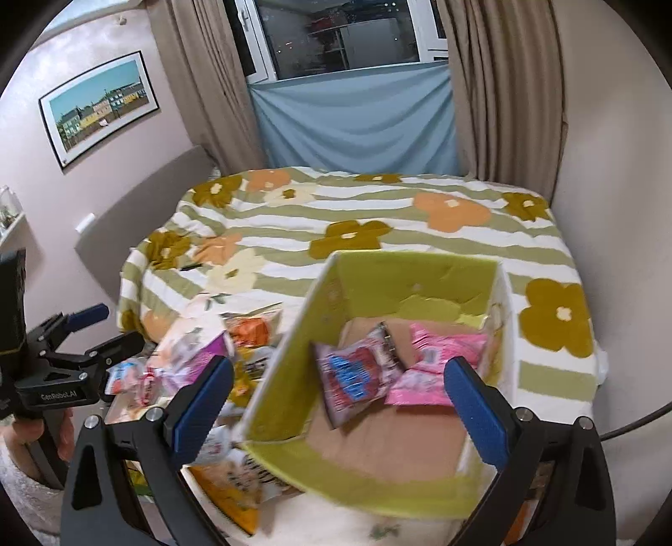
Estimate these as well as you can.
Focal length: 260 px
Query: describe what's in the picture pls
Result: A gripper with blue pads is over an open yellow-green box holding two colorful packets, with more packets piled to its left and a bed with a striped floral cover behind.
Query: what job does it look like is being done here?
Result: Sorting snack packets with a box
Query: Report the depth value at the green cardboard box seen at (295, 374).
Result: 0.305 m.
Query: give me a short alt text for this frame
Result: A gripper held over an open yellow-green box of snack packets in a bedroom.
Query: depth check: the point at (368, 168) vs the point at (547, 250), which is farther
Result: The point at (368, 168).
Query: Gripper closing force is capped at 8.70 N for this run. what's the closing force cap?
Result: 8.70 N
